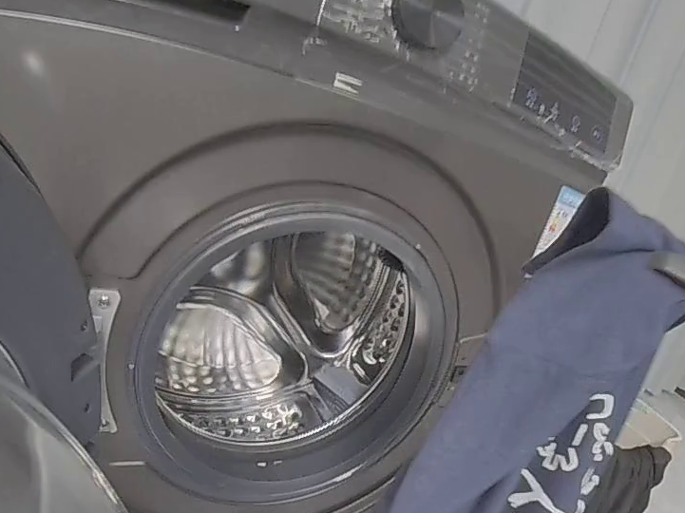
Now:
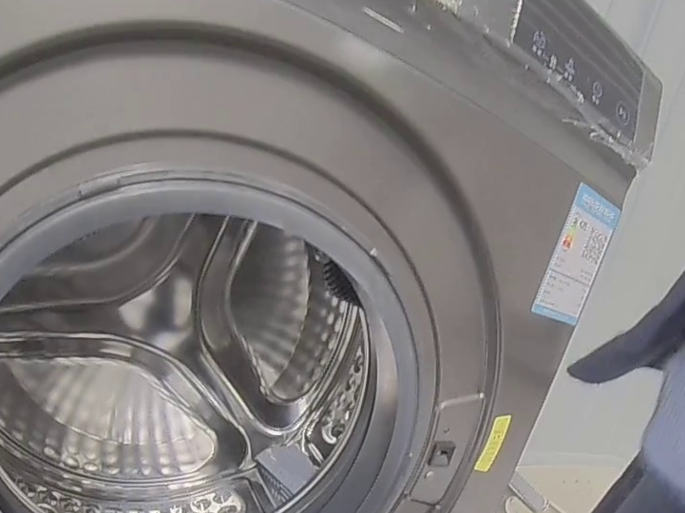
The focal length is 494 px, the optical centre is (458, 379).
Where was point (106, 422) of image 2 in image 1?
[200, 352]
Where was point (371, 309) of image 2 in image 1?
[414, 280]
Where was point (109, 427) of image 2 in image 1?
[202, 356]
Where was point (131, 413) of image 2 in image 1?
[217, 343]
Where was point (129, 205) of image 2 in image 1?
[265, 229]
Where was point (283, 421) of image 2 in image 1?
[333, 346]
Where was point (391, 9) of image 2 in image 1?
[429, 95]
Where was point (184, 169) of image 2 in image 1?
[301, 206]
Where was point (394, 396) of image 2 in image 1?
[428, 336]
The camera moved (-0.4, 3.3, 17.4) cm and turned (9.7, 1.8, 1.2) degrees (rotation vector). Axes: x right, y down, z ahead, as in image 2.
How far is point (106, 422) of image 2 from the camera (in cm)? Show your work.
Same point in image 1: (200, 352)
Lens distortion: too large to triangulate
Estimated depth ≈ 49.2 cm
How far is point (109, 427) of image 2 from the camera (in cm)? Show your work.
Same point in image 1: (202, 356)
Lens distortion: too large to triangulate
Estimated depth ≈ 49.4 cm
